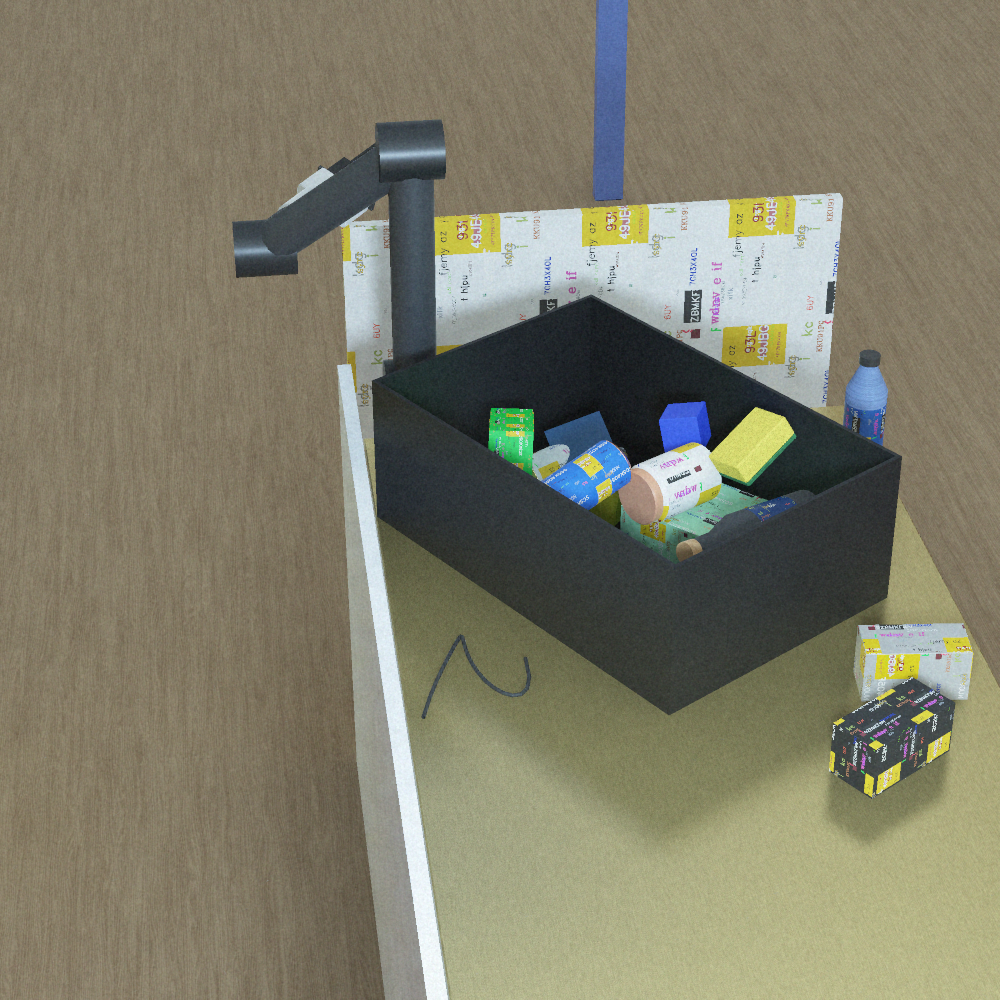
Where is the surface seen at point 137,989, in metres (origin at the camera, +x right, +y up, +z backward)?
(-0.526, -0.710, -3.277)

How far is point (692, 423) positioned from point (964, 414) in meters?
1.784

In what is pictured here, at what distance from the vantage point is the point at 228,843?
354.8 centimetres

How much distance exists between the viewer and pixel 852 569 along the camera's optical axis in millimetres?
2936

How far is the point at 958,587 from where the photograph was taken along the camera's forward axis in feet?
13.585

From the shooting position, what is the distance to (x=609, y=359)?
330.5cm

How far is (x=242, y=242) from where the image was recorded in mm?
3177

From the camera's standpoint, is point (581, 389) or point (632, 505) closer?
point (632, 505)

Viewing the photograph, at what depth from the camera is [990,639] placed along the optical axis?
4.002m

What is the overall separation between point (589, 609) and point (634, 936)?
0.517m

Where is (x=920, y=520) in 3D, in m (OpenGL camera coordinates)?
(0.806, -0.039, -4.334)

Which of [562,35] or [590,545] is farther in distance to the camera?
[562,35]

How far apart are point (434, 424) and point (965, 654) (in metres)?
0.750

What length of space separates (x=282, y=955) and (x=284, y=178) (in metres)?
2.801

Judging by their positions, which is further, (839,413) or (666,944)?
(839,413)

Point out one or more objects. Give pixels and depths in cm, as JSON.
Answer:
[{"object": "box", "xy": [913, 657], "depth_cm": 279.1}, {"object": "jar", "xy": [670, 484], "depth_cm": 296.1}]

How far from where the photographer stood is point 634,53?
252.88 inches

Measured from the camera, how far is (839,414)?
3.434 m
